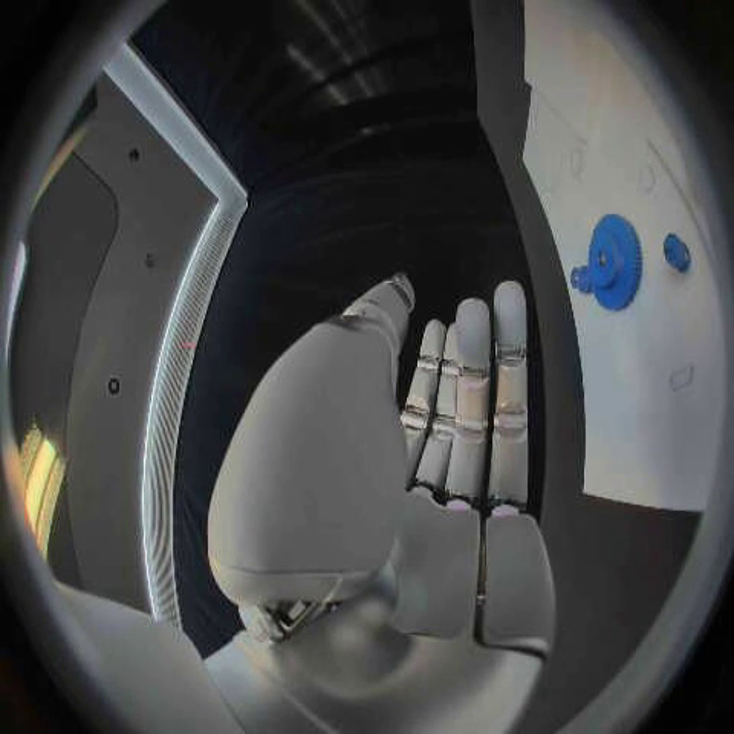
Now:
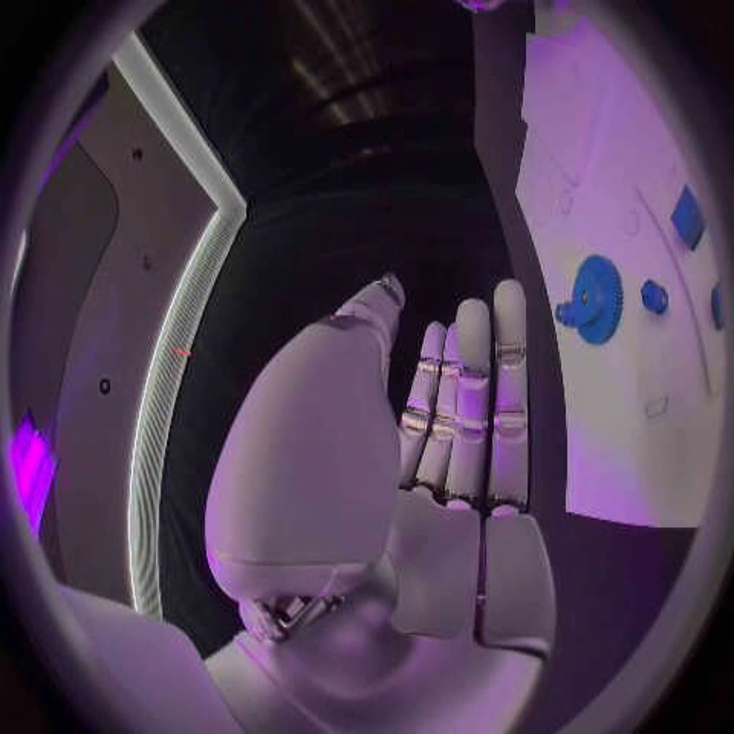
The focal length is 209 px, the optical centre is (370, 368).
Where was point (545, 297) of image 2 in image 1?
[557, 266]
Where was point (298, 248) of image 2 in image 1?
[301, 233]
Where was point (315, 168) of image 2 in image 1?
[315, 152]
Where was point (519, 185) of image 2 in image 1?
[525, 152]
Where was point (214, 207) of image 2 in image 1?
[215, 199]
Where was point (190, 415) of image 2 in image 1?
[200, 408]
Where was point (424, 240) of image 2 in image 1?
[429, 217]
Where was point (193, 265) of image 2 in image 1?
[196, 260]
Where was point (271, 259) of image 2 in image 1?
[274, 246]
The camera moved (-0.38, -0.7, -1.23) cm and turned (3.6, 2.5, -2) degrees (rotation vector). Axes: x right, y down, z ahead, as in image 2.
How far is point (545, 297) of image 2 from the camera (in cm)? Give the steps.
Same point in image 1: (557, 266)
Lens distortion: too large to triangulate
Estimated depth ≈ 22.2 cm
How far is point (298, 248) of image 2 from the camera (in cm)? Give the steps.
Same point in image 1: (301, 233)
Lens distortion: too large to triangulate
Estimated depth ≈ 94.2 cm
